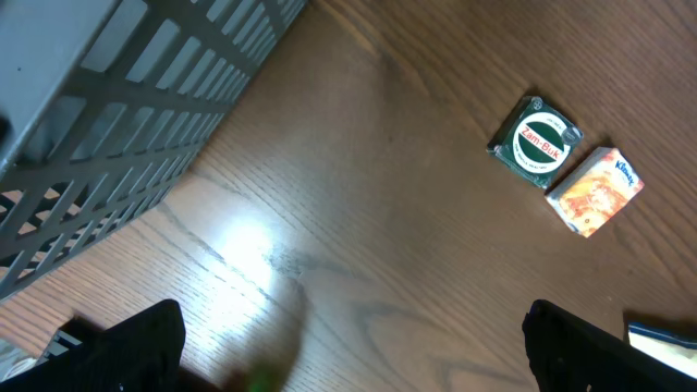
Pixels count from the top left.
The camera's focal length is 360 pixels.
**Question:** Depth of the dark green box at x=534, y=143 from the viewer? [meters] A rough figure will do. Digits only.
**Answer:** 0.33

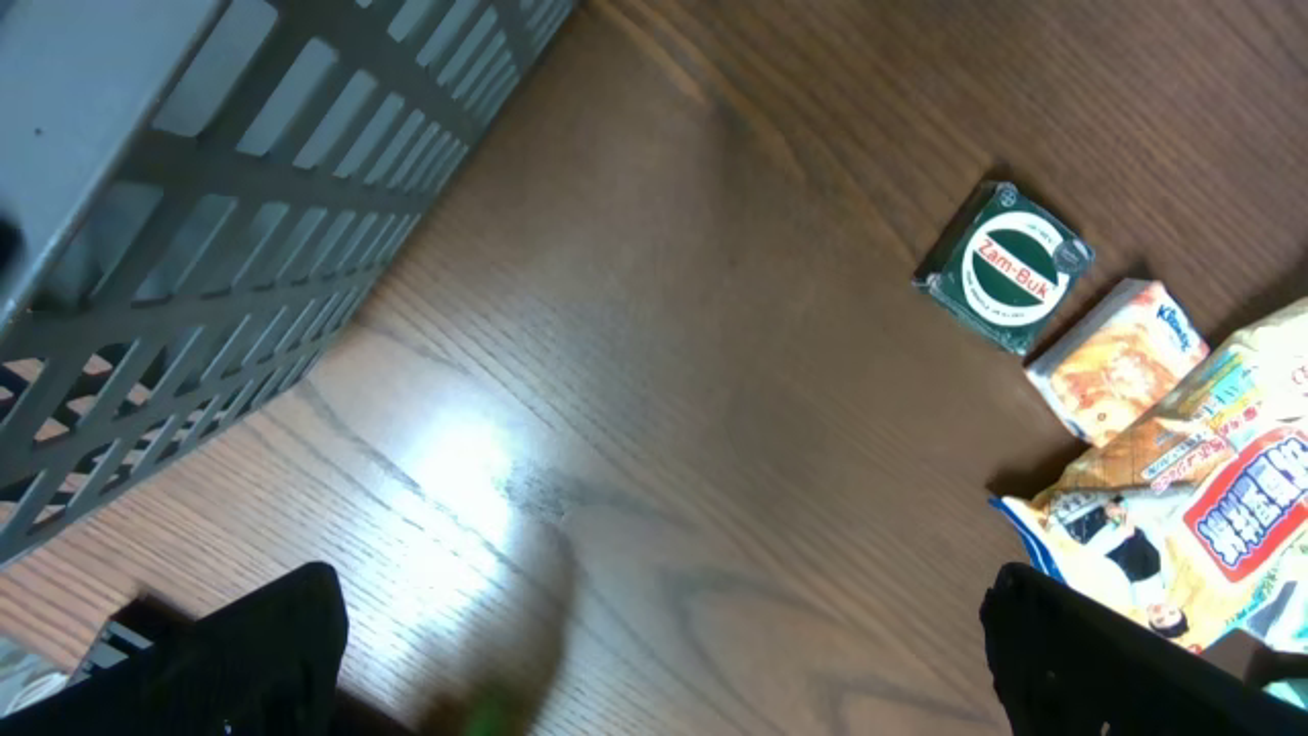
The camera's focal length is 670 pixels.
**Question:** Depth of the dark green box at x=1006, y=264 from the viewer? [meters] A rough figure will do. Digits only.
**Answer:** 0.33

